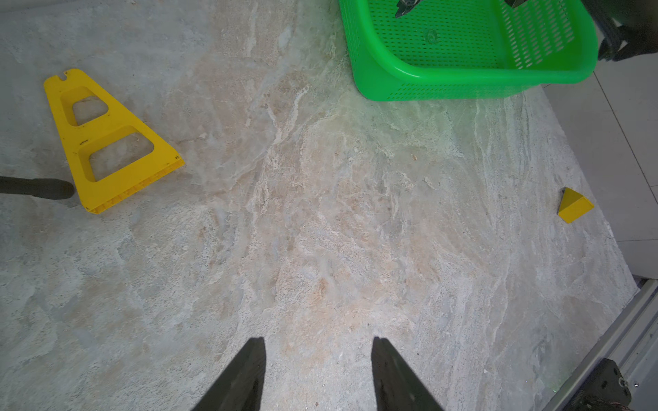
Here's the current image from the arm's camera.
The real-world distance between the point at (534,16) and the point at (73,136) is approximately 647 mm.
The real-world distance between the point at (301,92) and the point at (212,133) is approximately 122 mm.
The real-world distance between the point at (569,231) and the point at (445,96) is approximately 328 mm.
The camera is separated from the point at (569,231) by 409 mm.
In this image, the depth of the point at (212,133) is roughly 261 mm.
